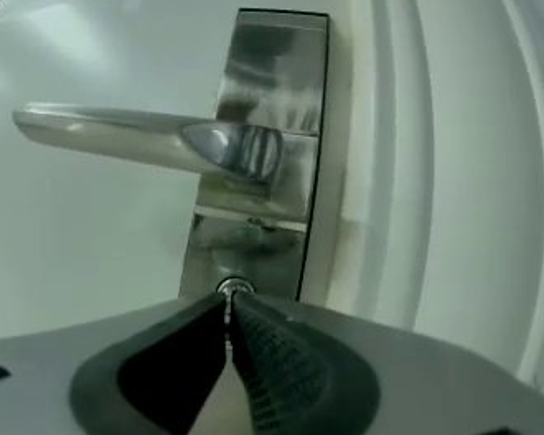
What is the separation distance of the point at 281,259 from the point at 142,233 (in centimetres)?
8.8

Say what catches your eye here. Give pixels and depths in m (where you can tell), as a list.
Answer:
- key [231, 289]
- lock plate [281, 70]: 0.142 m
- door handle [132, 134]: 0.081 m

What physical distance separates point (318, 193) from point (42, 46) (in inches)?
12.05

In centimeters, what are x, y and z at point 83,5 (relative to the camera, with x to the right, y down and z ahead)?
(-19.0, -21.5, 15.3)

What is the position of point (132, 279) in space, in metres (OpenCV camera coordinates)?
(-0.087, 0.042, 0.144)

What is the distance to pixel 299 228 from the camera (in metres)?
0.133

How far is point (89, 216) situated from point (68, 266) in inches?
1.64

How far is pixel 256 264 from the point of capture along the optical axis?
134mm

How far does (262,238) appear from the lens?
0.134 meters

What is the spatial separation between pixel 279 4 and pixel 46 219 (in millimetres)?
250

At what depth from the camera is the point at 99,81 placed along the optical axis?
0.151 m

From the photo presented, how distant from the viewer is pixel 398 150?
0.114 metres

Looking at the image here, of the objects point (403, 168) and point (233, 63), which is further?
point (233, 63)

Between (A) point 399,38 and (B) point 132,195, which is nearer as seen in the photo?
(A) point 399,38

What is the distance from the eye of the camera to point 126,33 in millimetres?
152

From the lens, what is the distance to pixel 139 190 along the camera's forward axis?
0.482ft

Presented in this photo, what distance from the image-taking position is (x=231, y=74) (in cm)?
14.3

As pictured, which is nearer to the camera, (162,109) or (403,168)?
(403,168)
